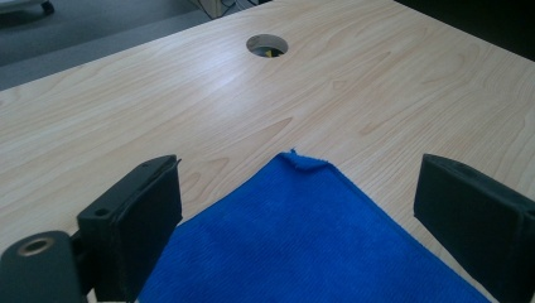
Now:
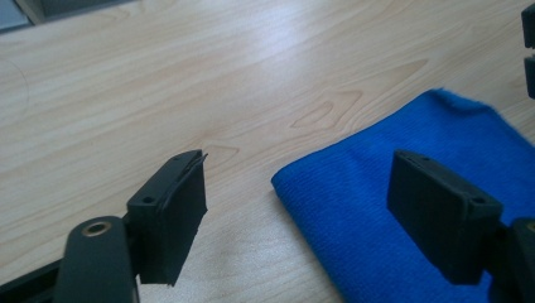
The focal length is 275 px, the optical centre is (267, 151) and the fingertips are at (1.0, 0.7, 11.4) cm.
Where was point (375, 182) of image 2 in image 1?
[226, 251]
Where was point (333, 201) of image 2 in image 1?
[175, 282]
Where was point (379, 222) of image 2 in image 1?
[228, 291]
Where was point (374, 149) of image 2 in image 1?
[227, 218]
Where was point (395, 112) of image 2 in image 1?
[252, 177]
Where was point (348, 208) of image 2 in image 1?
[191, 286]
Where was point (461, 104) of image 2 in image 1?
[303, 164]
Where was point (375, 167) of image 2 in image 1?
[226, 236]
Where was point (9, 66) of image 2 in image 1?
out of view
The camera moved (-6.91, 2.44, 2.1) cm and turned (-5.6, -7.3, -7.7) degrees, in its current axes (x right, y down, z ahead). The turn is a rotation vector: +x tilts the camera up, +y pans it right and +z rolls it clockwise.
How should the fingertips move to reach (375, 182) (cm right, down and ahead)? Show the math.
In image 1: (226, 251)
Lens distortion: small
Without the rotation = (226, 251) rotated by (5.6, 7.3, 7.7) degrees = (251, 217)
Parallax in x = 251 − 375 = -124 px
Pixels from centre = 251 − 267 = -16 px
Depth = (focal length × move right − pixels from centre × move ahead) / parallax = (275 × (-6.91) − (-16) × 2.1) / (-124) = (-1900.25 − (-33.6)) / (-124) = -1866.65 / (-124) = 15.1 cm
Right of the camera = (x − centre x) × depth / focal length = (375 − 267) × 15.1 / 275 = 5.9 cm
Down from the camera = (y − centre y) × depth / focal length = (182 − 151) × 15.1 / 275 = 1.7 cm
From the fingertips = (right, down, depth) − fingertips = (5.9, 1.7, 15.1) − (1.0, 0.7, 11.4) = (4.9, 1.0, 3.7) cm
If I closed now, would that point be between the fingertips? no
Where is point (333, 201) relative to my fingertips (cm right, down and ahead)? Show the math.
In image 1: (175, 282)
Lens distortion: small
Without the rotation = (175, 282) rotated by (5.6, 7.3, 7.7) degrees = (202, 236)
Parallax in x = 202 − 333 = -131 px
Pixels from centre = 202 − 267 = -65 px
Depth = (focal length × move right − pixels from centre × move ahead) / parallax = (275 × (-6.91) − (-65) × 2.1) / (-131) = (-1900.25 − (-136.5)) / (-131) = -1763.75 / (-131) = 13.5 cm
Right of the camera = (x − centre x) × depth / focal length = (333 − 267) × 13.5 / 275 = 3.2 cm
Down from the camera = (y − centre y) × depth / focal length = (201 − 151) × 13.5 / 275 = 2.5 cm
From the fingertips = (right, down, depth) − fingertips = (3.2, 2.5, 13.5) − (1.0, 0.7, 11.4) = (2.2, 1.8, 2.1) cm
If I closed now, would that point be between the fingertips? no
